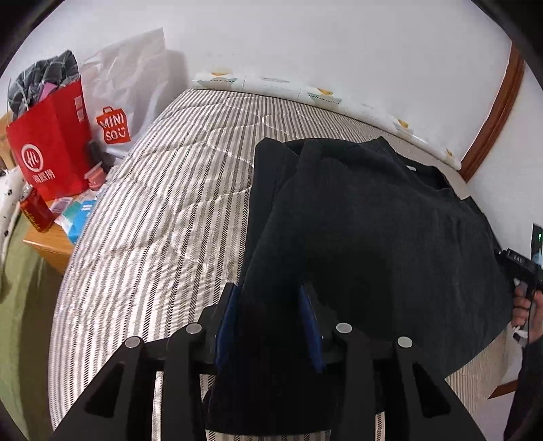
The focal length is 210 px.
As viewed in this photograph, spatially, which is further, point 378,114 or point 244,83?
point 378,114

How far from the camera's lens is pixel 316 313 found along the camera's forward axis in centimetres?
9.0

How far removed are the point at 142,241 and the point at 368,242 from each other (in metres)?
0.200

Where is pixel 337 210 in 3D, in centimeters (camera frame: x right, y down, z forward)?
(6.5, -2.3, 18.8)

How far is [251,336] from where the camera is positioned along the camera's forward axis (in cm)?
11.4

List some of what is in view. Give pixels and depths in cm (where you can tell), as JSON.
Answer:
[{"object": "white Miniso bag", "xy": [119, 102], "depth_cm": 28.0}, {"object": "red can", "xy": [34, 210]}, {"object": "red paper bag", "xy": [51, 146]}, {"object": "striped mattress", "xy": [163, 210], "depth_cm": 17.5}, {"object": "black t-shirt", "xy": [373, 221], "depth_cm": 19.5}, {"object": "wooden bedside table", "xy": [48, 241]}]

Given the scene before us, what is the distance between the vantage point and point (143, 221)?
0.536 feet

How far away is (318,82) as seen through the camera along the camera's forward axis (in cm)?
39.2

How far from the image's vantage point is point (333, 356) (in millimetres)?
68

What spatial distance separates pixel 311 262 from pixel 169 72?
49.2 centimetres

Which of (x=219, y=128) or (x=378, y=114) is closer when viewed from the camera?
(x=219, y=128)

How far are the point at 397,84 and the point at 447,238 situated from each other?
448 millimetres

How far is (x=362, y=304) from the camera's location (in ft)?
0.491

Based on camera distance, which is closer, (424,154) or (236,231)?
(236,231)

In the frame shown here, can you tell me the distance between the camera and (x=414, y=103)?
39.7 centimetres

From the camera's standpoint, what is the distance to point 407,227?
0.202 meters

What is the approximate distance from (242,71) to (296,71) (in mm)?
125

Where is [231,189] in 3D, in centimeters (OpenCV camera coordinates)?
(-3.7, -4.6, 20.5)
